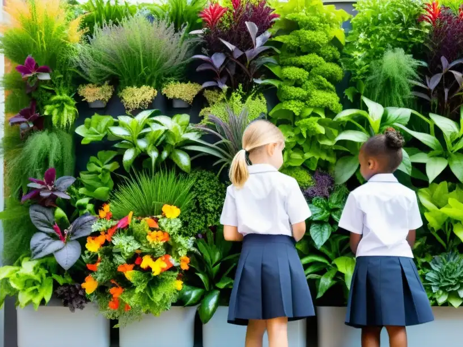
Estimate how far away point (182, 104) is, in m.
3.26
